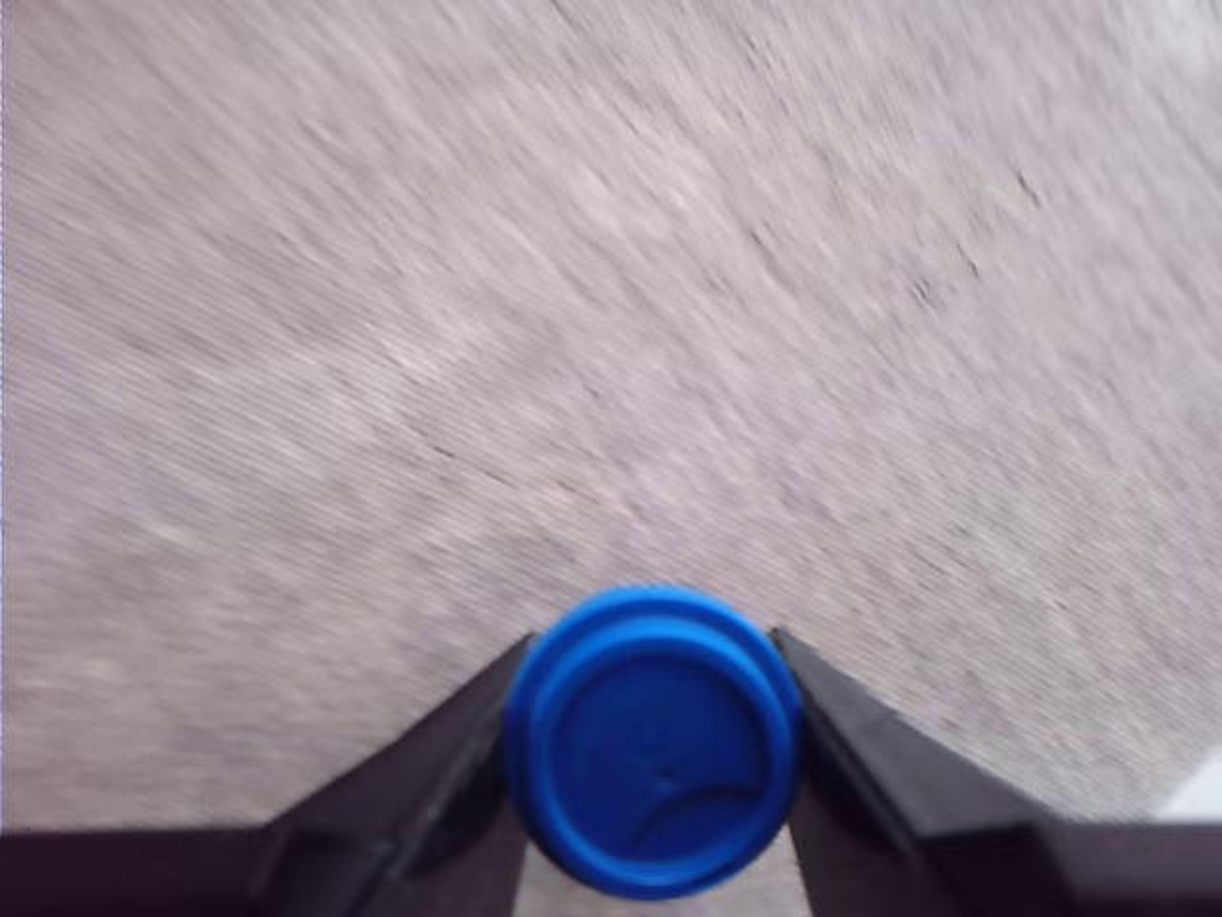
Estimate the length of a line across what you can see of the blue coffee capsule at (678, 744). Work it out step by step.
True size: about 3.3 cm
Edge pixels: (505, 736), (795, 751)
Apparent size = sqrt((795 - 505)^2 + (751 - 736)^2) = 290 px
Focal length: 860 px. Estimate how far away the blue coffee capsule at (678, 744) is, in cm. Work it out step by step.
Distance from the camera = focal length * true size / apparent size = 860 * 3.3 / 290 = 9.8 cm
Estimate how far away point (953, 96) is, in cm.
17.2
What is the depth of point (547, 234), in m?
0.162
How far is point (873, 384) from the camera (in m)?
0.175
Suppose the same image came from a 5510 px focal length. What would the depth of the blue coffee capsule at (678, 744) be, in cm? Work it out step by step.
Distance from the camera = focal length * true size / apparent size = 5510 * 3.3 / 290 = 62.7 cm
